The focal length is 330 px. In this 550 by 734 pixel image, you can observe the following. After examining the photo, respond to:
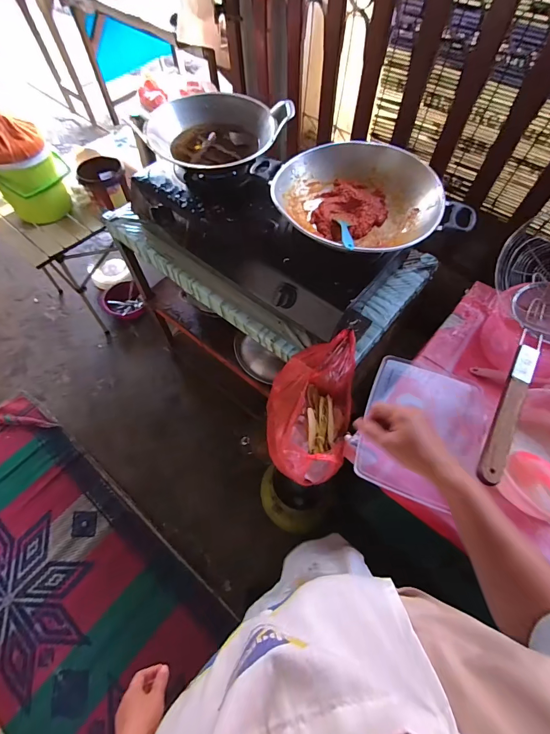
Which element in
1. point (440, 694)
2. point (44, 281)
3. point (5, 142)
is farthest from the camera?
point (44, 281)

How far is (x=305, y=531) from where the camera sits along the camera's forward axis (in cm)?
103.6

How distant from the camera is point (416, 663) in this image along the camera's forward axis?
203mm

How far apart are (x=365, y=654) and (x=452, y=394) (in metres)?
0.586

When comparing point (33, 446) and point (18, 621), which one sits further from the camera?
point (33, 446)

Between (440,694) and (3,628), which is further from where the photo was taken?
(3,628)

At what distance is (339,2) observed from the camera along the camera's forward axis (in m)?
0.986

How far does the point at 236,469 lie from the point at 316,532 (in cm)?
38.0

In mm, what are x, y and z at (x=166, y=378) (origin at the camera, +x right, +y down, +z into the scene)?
(-506, 52, 1543)

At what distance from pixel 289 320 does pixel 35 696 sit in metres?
1.349

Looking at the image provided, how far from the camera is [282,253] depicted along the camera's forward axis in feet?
2.524

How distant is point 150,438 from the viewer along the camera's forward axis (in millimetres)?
1404

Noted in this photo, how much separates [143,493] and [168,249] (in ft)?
2.924

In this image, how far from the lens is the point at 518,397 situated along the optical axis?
0.573 meters

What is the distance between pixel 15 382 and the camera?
144.8cm

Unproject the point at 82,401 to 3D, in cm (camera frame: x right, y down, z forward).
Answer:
(-83.0, 14.6, 142.9)

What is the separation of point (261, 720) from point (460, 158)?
1541 millimetres

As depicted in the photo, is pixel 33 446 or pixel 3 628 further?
pixel 33 446

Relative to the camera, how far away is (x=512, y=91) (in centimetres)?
96.9

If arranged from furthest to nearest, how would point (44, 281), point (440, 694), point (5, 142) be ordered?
1. point (44, 281)
2. point (5, 142)
3. point (440, 694)

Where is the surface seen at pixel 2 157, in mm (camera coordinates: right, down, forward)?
(-843, -647, 1027)

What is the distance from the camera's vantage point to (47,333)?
5.312 ft

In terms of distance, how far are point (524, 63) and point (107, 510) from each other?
6.254 feet
